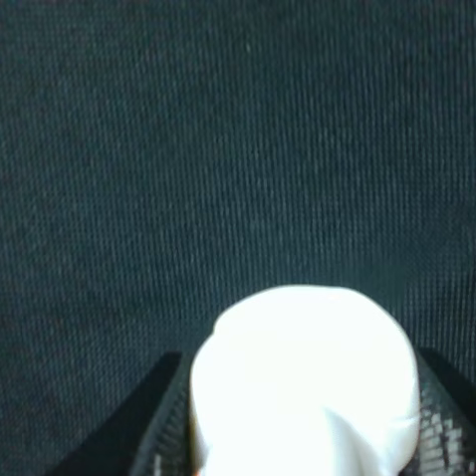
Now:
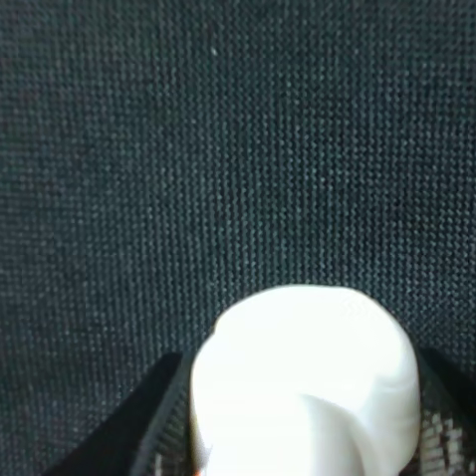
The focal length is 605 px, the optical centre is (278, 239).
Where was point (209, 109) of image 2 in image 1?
[247, 89]
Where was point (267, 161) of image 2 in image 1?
[291, 125]
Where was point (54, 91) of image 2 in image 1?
[135, 85]
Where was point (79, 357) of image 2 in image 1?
[157, 284]
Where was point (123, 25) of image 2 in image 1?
[183, 31]
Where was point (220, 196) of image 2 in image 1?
[258, 154]
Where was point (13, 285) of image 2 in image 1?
[107, 232]
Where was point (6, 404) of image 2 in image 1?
[103, 326]
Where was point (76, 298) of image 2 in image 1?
[154, 239]
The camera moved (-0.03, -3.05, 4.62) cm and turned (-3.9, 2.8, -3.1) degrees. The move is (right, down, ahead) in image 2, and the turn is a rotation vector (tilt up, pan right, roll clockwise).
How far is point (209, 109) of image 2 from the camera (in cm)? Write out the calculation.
Same point in image 1: (247, 89)
Lens distortion: small
With the camera's turn undone = (247, 89) rotated by (3.9, -2.8, 3.1) degrees = (226, 42)
Shift in y = 42 - 109 = -67 px
Pixels from centre = 42 - 239 = -197 px
Depth = (focal length · move down - pixels from centre · move ahead) / shift = (605 · (-3.05) - (-197) · 4.62) / (-67) = (-1845.25 - (-910.14)) / (-67) = -935.11 / (-67) = 14.0 cm
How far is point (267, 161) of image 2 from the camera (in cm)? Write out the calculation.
Same point in image 1: (291, 125)
Lens distortion: small
With the camera's turn undone = (291, 125) rotated by (3.9, -2.8, 3.1) degrees = (269, 82)
Shift in y = 82 - 161 = -79 px
Pixels from centre = 82 - 239 = -157 px
Depth = (focal length · move down - pixels from centre · move ahead) / shift = (605 · (-3.05) - (-157) · 4.62) / (-79) = (-1845.25 - (-725.34)) / (-79) = -1119.91 / (-79) = 14.2 cm
